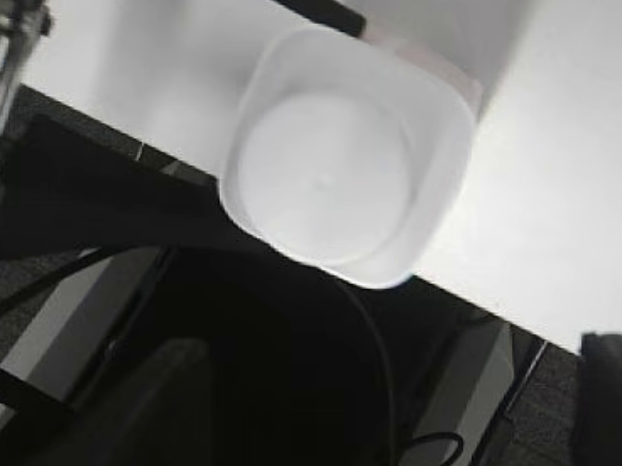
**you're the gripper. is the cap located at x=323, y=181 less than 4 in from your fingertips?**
Yep.

